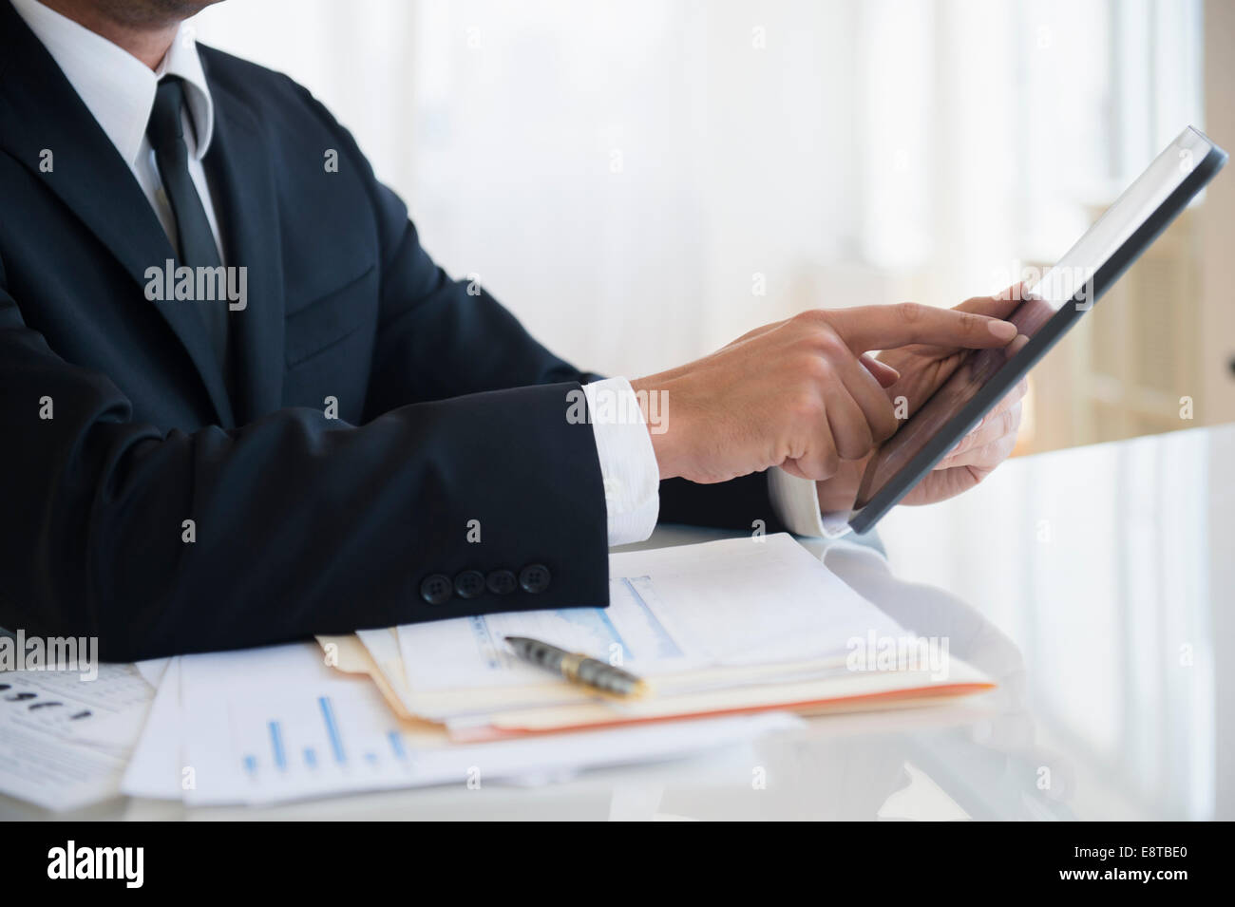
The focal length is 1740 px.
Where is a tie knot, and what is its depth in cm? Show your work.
Location: (167, 116)
Edges: (164, 151), (171, 75)
Size in the image = sqrt((171 - 164)**2 + (151 - 75)**2) = 76 px
Actual size ~ 5.1 cm
Distance = focal length * actual size / size in the image = 1740 * 5.1 / 76 = 116.8 cm
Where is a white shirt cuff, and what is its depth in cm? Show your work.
Location: (624, 461)
Edges: (609, 378), (638, 540)
Size in the image = sqrt((638 - 609)**2 + (540 - 378)**2) = 165 px
Actual size ~ 8.9 cm
Distance = focal length * actual size / size in the image = 1740 * 8.9 / 165 = 93.9 cm
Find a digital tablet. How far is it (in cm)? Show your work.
Location: (1037, 322)
Edges: (848, 522), (1208, 141)
Size in the image = sqrt((1208 - 848)**2 + (522 - 141)**2) = 524 px
Actual size ~ 27.0 cm
Distance = focal length * actual size / size in the image = 1740 * 27.0 / 524 = 89.7 cm
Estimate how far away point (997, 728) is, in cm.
80.3
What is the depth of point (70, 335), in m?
1.063
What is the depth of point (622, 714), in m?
0.775
